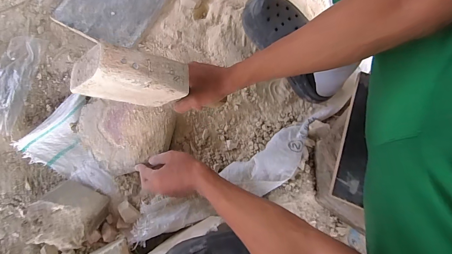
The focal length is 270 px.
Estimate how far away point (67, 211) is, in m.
0.481
